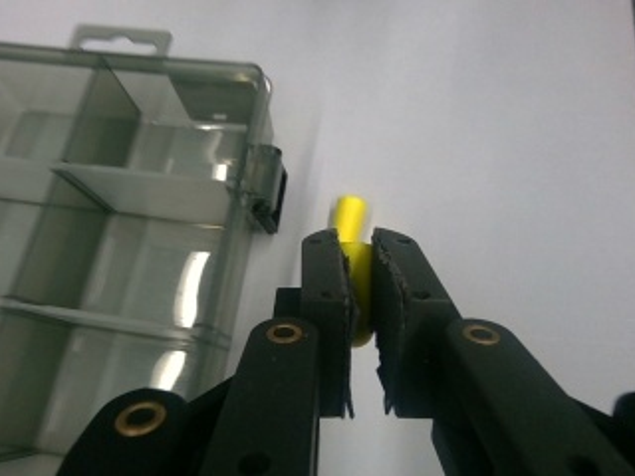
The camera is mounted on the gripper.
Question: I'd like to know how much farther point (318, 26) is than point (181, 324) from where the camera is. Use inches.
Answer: Roughly 1.9 inches.

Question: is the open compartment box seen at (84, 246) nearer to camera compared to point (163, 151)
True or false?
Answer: True

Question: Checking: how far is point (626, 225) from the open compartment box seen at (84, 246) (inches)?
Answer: Estimated: 8.7 inches.

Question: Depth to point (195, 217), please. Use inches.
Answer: Close to 6.9 inches.

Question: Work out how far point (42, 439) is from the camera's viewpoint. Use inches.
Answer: Its depth is about 6.2 inches.

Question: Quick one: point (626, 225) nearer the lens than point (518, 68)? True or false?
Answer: True

